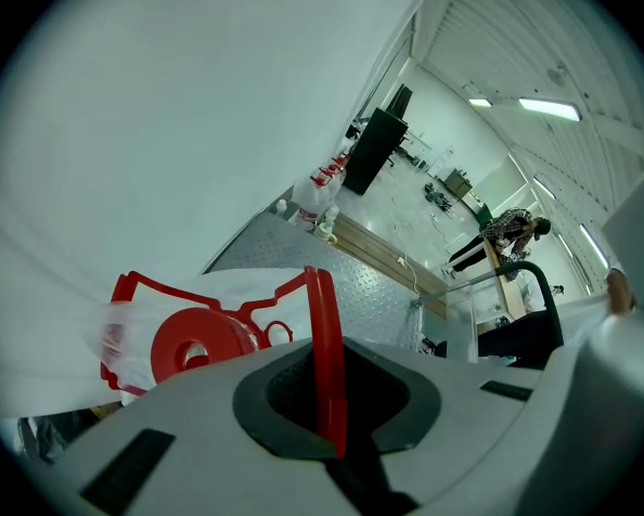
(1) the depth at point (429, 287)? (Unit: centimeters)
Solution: 155.8 centimeters.
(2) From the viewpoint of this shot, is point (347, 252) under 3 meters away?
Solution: Yes.
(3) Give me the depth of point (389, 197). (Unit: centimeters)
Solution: 247.3 centimeters.
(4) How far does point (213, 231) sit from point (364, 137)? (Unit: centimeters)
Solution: 184.8 centimeters.
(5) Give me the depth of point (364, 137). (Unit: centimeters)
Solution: 157.2 centimeters.
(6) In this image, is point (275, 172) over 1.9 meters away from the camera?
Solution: No.
